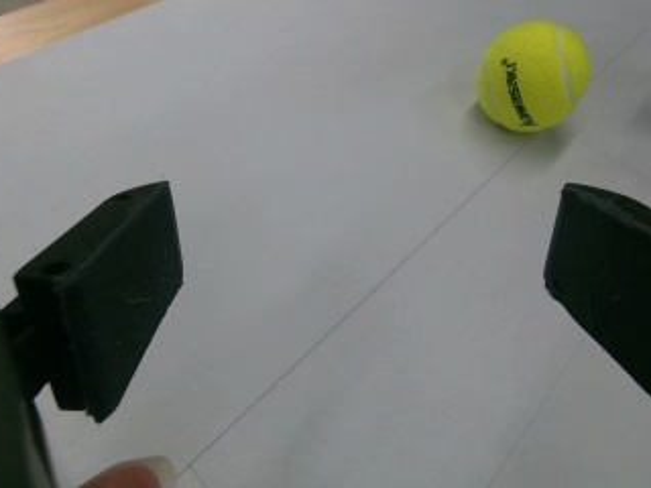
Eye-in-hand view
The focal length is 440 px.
- In terms of distance from the camera, does the point at (359, 23) exceed the point at (110, 82)? Yes or no?
- yes
- In terms of distance from the camera, does the point at (588, 299) exceed the point at (184, 232)? Yes or no?
- no
- In terms of distance from the camera, does the point at (208, 251) exceed the point at (72, 39)? Yes or no?
- no
